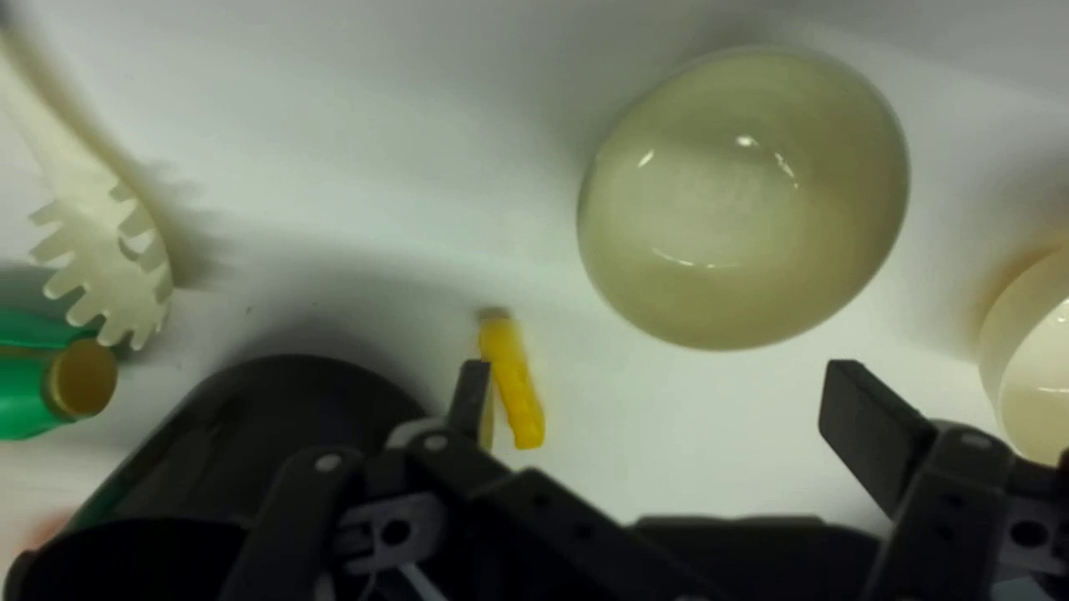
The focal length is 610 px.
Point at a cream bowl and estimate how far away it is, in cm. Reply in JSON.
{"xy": [744, 209], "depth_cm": 18.2}
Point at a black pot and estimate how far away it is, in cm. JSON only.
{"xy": [292, 401], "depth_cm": 19.9}
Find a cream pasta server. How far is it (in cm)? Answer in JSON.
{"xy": [109, 251], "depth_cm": 19.2}
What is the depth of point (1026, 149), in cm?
18.1
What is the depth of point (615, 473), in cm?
25.4
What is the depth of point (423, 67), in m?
0.173
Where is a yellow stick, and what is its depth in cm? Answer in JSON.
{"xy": [514, 387], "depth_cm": 22.0}
